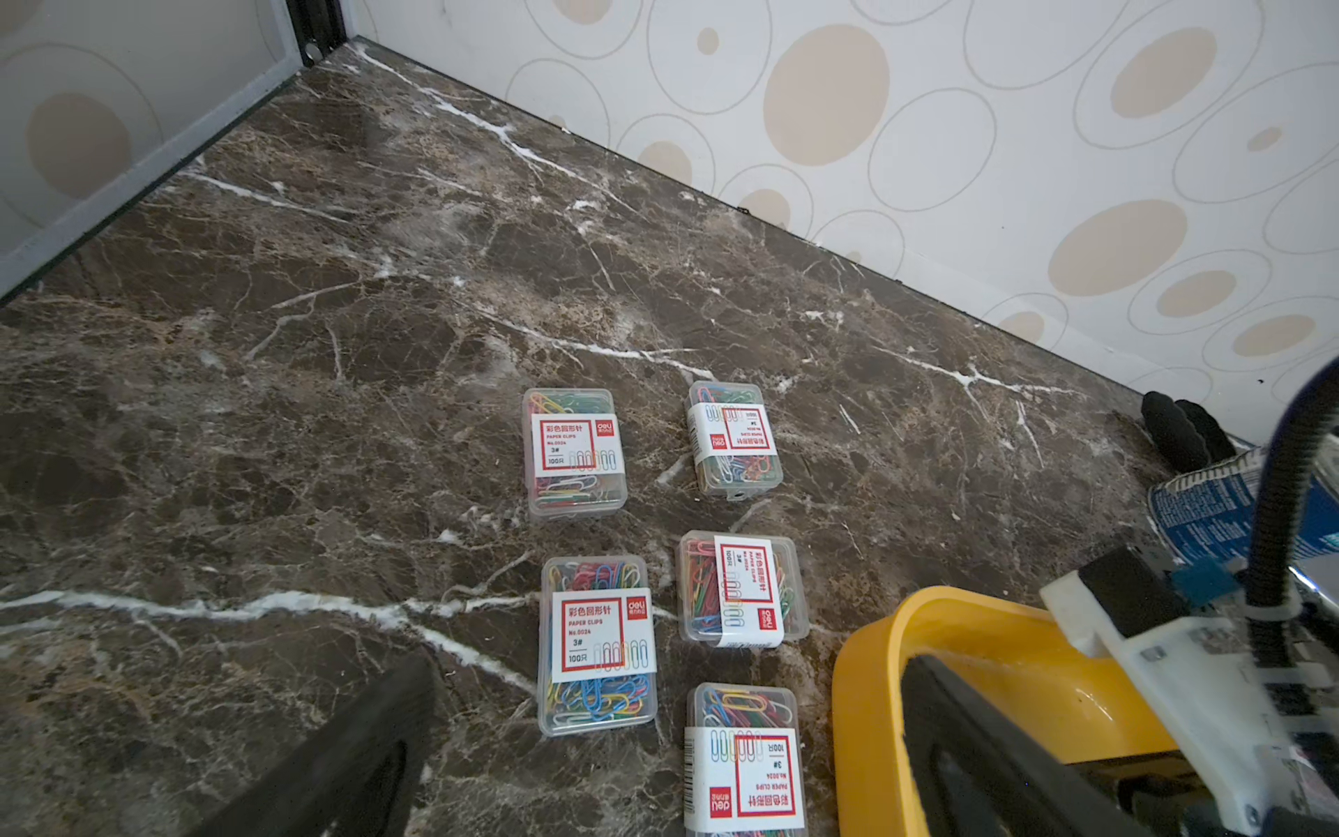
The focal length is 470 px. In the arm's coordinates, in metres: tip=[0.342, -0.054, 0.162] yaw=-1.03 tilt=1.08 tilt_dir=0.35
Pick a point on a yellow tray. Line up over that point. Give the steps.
Yellow tray: pixel (1067, 695)
Where the gripper would land: (562, 715)
Gap right in the picture ≈ 0.333 m
Gap up in the picture ≈ 0.014 m
Picture right, in the arm's axes = (cos(yaw), sin(yaw)) = (cos(-1.03), sin(-1.03)) = (0.515, -0.857)
Picture up, in the arm's axes = (-sin(yaw), cos(yaw)) = (0.857, 0.515)
Move = gap right * picture right + gap up * picture up = 0.333 * (0.515, -0.857) + 0.014 * (0.857, 0.515) = (0.183, -0.278) m
New position = tip + move = (0.342, -0.054) + (0.183, -0.278) = (0.525, -0.332) m
Length of the move = sqrt(0.183^2 + (-0.278)^2) = 0.333 m
Already lined up (within 0.02 m)? 0.333 >= 0.02, so no
